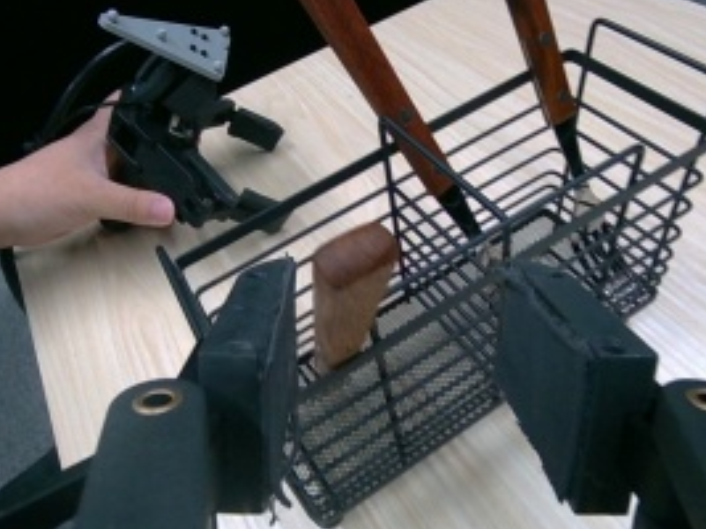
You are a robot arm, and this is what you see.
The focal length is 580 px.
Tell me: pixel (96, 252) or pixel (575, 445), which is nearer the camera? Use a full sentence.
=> In the comparison between pixel (96, 252) and pixel (575, 445), the closer to the camera is pixel (575, 445).
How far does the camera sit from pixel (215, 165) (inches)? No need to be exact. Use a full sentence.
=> Pixel (215, 165) appears at a camera distance of 19 inches.
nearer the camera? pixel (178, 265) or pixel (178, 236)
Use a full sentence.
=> Of pixel (178, 265) and pixel (178, 236), the one in front from the camera's view is pixel (178, 265).
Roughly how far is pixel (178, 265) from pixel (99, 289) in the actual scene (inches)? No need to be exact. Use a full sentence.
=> distance from pixel (178, 265) to pixel (99, 289) is roughly 9 inches
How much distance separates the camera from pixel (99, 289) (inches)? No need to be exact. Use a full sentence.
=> From the viewpoint of this photo, pixel (99, 289) is 16 inches away.
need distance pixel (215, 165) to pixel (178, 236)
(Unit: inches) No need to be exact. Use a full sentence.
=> Pixel (215, 165) and pixel (178, 236) sit about 3 inches from each other.
